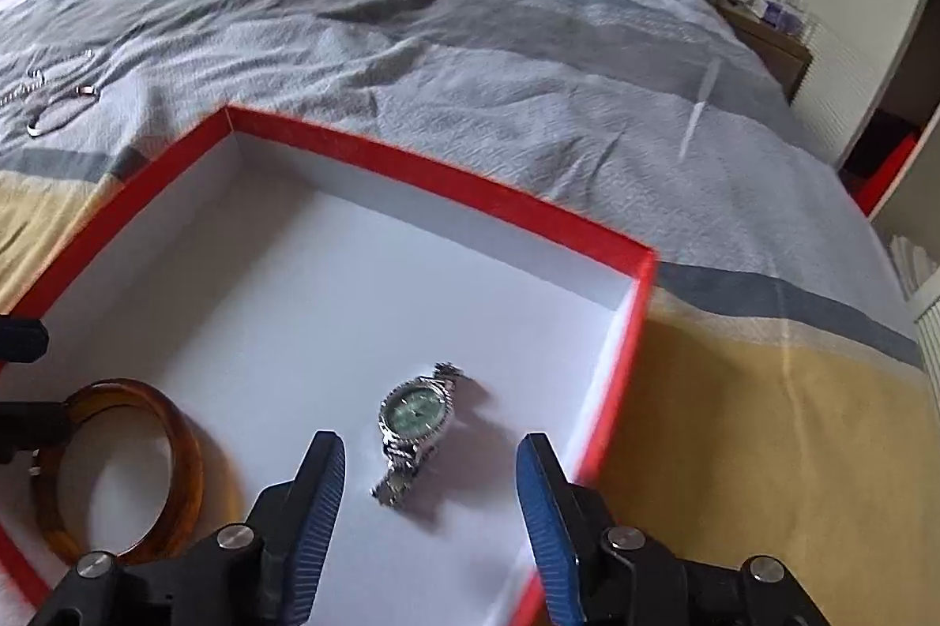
more distant: the nightstand seen at (768, 43) or the green dial seen at (415, 414): the nightstand
width of the green dial seen at (415, 414): 0.7 in
